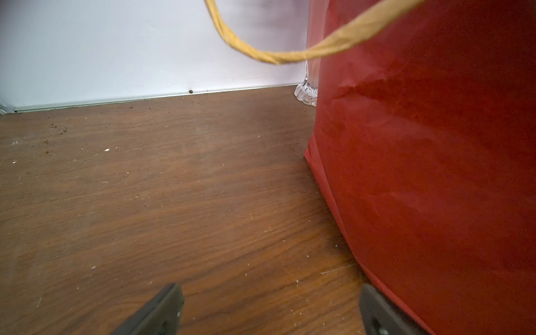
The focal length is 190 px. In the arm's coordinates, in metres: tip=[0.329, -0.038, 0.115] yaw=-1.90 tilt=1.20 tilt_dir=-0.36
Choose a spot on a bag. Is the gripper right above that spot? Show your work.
Bag: pixel (420, 174)
Spot straight below the gripper: (261, 314)
Error right in the picture ≈ 0.092 m
Error up in the picture ≈ 0.052 m
Picture right, in the arm's axes = (cos(yaw), sin(yaw)) = (cos(-1.90), sin(-1.90)) = (-0.323, -0.946)
Picture up, in the arm's axes = (-sin(yaw), cos(yaw)) = (0.946, -0.323)
Move = error right × picture right + error up × picture up = 0.092 × (-0.323, -0.946) + 0.052 × (0.946, -0.323) = (0.019, -0.104) m
Goal = tip + move = (0.329, -0.038) + (0.019, -0.104) = (0.348, -0.142) m
Distance to move = √(0.019² + (-0.104)²) = 0.106 m
Lined up (within 0.02 m)? 0.106 ≥ 0.02, so no
